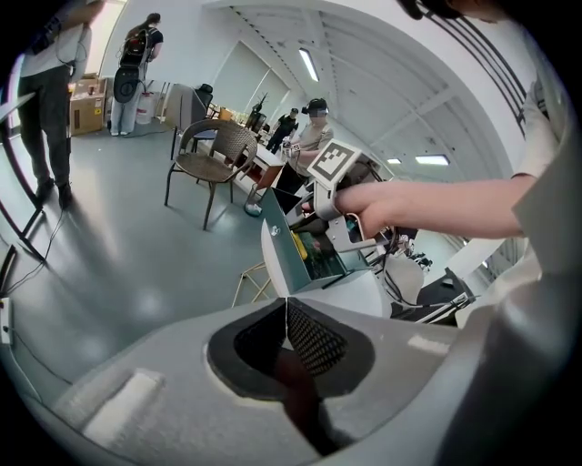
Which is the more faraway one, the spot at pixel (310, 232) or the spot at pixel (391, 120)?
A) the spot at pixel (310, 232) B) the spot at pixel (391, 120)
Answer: B) the spot at pixel (391, 120)
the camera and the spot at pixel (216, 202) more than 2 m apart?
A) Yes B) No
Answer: B) No
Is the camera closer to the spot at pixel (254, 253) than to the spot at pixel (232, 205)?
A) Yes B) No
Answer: A) Yes
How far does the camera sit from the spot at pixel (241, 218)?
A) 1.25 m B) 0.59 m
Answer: A) 1.25 m
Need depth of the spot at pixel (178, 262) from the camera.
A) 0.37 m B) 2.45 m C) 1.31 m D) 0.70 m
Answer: D) 0.70 m
